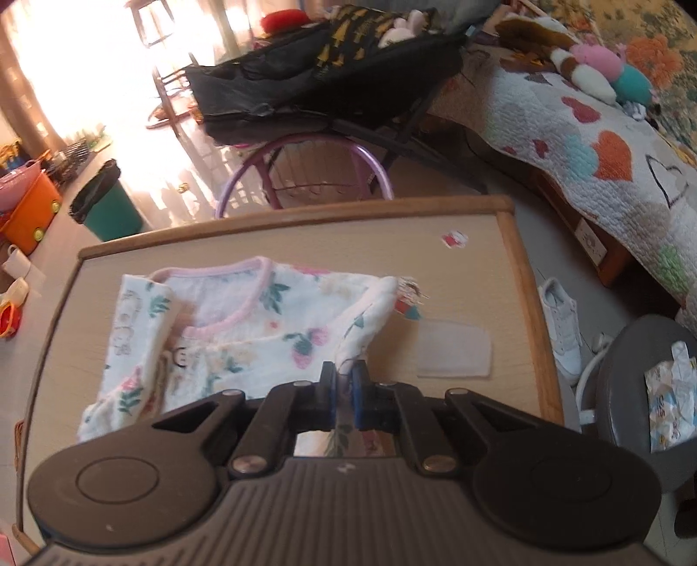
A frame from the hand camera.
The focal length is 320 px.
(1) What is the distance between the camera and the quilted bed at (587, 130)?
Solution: approximately 16.5 in
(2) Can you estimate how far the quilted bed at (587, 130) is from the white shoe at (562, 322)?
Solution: approximately 15.6 in
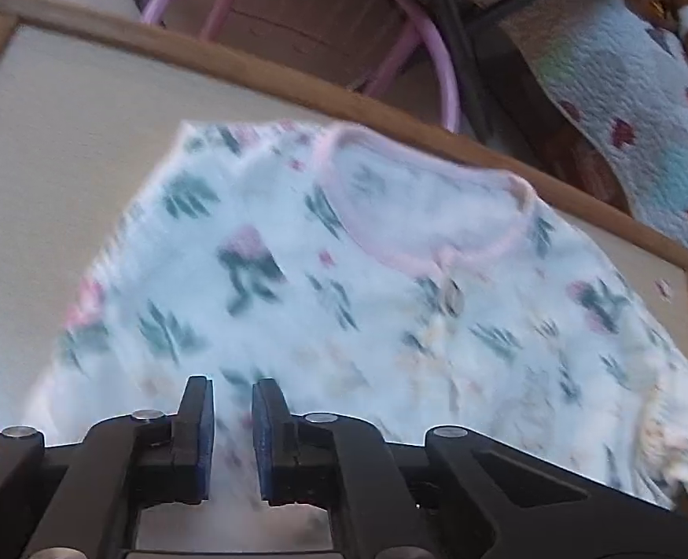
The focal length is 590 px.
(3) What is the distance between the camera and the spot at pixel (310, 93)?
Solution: approximately 11.5 in
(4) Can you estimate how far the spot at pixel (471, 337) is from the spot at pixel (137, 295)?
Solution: approximately 6.0 in
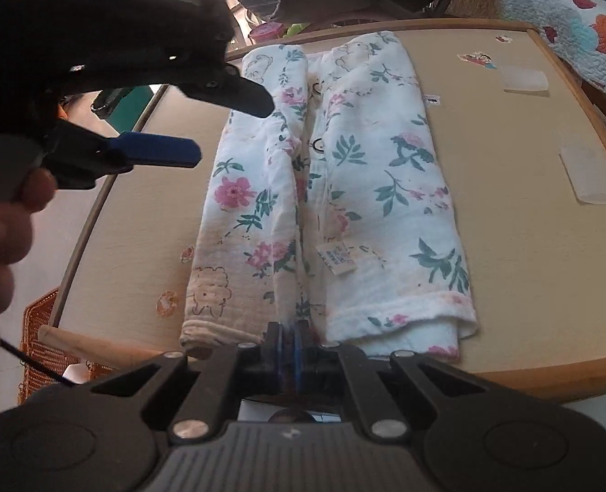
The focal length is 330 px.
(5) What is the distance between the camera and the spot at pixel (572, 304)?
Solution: approximately 5.6 in
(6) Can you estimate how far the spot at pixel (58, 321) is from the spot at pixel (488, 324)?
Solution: approximately 12.8 in
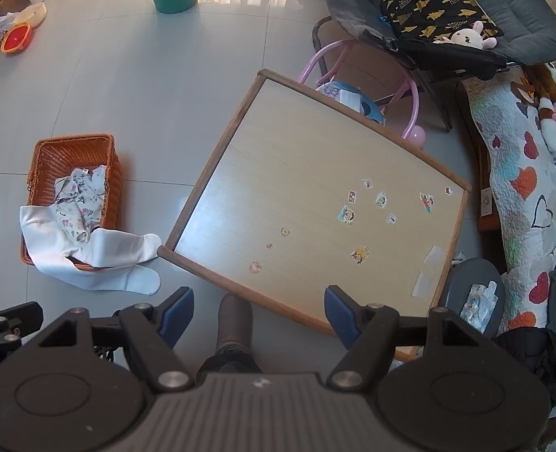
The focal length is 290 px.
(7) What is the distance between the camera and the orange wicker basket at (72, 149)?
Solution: approximately 28.6 in
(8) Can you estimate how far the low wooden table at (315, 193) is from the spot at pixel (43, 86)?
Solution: approximately 47.7 in
